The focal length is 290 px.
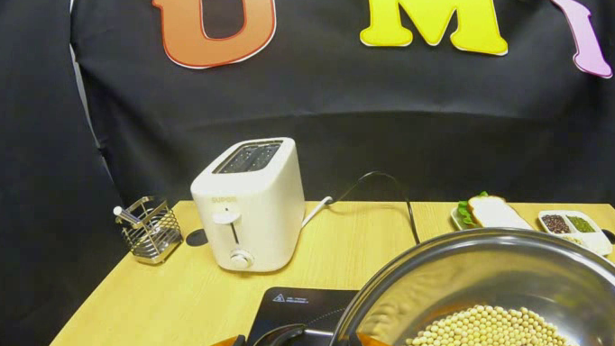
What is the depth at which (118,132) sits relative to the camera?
61.6cm

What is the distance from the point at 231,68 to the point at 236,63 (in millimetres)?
16

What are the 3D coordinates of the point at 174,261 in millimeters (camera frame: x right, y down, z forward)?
(-224, 161, 423)

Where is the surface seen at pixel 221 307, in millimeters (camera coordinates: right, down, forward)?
(-114, 197, 326)

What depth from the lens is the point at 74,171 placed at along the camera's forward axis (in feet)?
1.759

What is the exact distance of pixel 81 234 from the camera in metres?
0.546

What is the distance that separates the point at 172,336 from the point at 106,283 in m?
0.199

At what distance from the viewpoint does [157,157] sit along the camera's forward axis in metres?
0.643

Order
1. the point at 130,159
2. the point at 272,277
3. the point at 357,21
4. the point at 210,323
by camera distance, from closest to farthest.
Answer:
the point at 210,323 → the point at 272,277 → the point at 357,21 → the point at 130,159

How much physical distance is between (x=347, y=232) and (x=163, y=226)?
0.315 m

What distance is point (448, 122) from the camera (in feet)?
1.831

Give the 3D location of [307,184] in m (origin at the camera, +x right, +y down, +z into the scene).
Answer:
(0.001, 0.028, 0.647)

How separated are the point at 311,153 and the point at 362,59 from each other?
25.4 cm

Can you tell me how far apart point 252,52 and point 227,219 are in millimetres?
411

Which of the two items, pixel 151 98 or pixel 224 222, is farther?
pixel 151 98

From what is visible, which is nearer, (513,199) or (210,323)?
(210,323)

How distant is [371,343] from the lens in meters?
0.115

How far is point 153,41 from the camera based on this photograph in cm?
52.8

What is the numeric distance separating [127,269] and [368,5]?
0.726 metres

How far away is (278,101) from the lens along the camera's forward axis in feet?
1.914

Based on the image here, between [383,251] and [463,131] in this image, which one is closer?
[383,251]

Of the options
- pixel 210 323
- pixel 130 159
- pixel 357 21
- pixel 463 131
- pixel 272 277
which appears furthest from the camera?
pixel 130 159

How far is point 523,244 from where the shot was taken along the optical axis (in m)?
0.187
